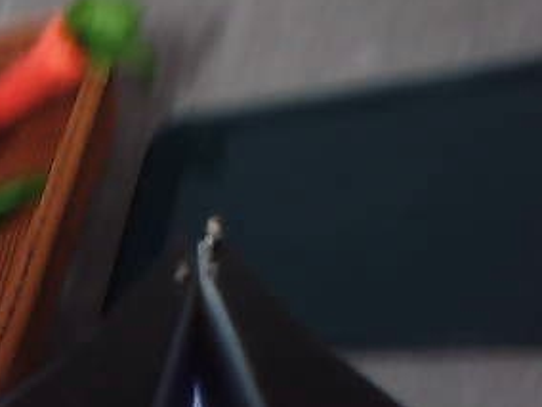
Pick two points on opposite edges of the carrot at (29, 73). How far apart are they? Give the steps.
Actual size ≈ 3.5 cm
Endpoints: (16, 61), (53, 97)
Apparent size = √((53 − 16)² + (97 − 61)²) = 52 px
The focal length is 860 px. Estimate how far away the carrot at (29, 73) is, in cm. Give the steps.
Distance from the camera = focal length × actual size ÷ apparent size = 860 × 3.5 ÷ 52 = 57.9 cm
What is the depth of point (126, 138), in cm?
56.7
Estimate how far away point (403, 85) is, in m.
0.484
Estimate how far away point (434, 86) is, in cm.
47.3
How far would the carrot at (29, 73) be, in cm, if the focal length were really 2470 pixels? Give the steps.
Distance from the camera = focal length × actual size ÷ apparent size = 2470 × 3.5 ÷ 52 = 166.2 cm
